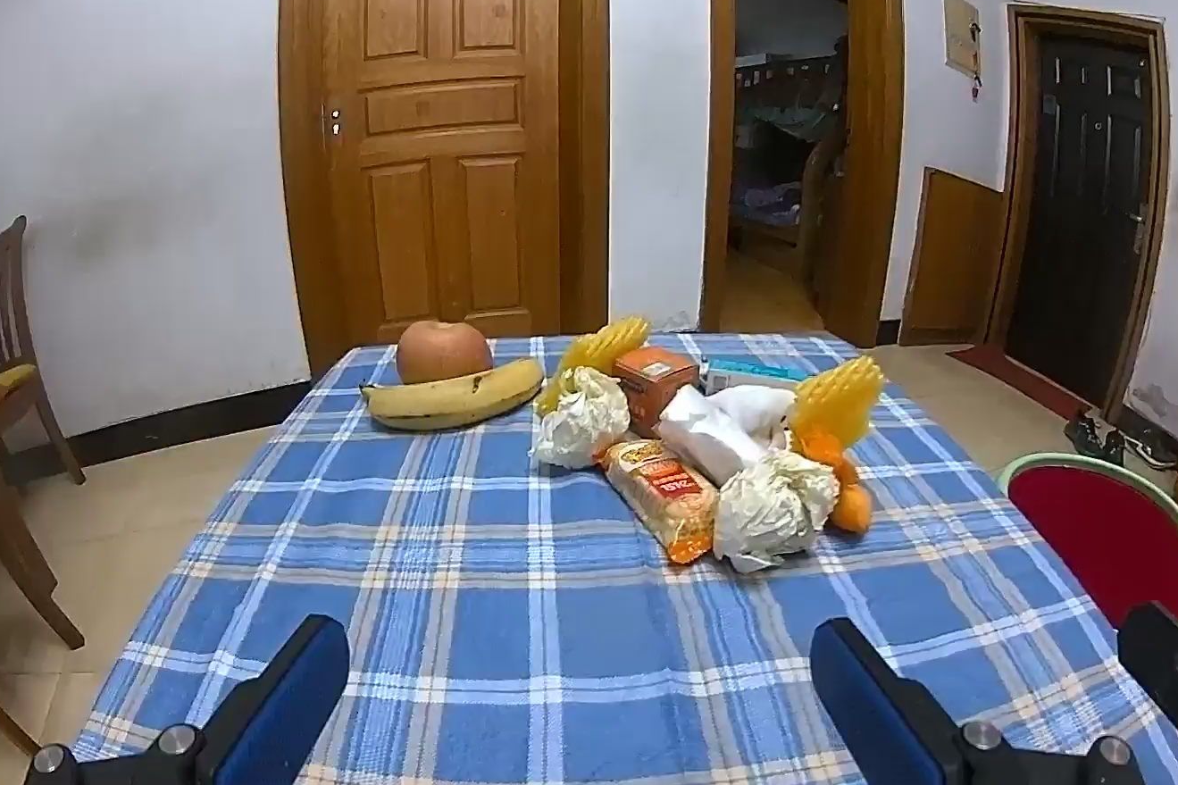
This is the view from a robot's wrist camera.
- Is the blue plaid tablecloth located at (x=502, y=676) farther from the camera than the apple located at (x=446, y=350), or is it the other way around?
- The apple lies farther out.
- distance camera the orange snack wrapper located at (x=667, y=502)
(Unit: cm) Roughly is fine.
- Maybe 28 centimetres.
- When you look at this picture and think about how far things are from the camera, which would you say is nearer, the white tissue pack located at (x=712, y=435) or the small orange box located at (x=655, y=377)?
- The white tissue pack is the nearer one.
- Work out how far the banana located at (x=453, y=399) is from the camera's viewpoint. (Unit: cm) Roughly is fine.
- Somewhere near 38 centimetres.
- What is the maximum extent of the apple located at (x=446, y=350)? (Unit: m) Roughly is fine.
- I make the apple located at (x=446, y=350) about 0.07 metres.
